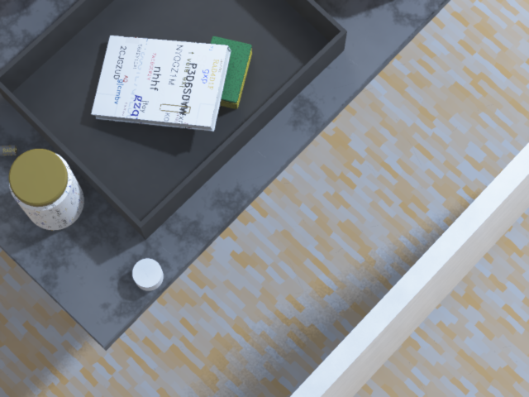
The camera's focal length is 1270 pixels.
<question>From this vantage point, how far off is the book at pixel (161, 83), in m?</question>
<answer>1.79 m.</answer>
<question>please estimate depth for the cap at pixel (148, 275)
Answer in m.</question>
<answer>1.74 m.</answer>
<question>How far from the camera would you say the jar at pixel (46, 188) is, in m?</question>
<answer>1.65 m.</answer>
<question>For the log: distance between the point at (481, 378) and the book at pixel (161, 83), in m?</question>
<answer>0.98 m.</answer>
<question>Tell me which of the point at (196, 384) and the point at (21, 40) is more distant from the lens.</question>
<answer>The point at (196, 384).</answer>
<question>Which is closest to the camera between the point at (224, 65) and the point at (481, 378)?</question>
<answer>The point at (224, 65).</answer>
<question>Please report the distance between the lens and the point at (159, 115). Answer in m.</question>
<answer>1.77 m.</answer>
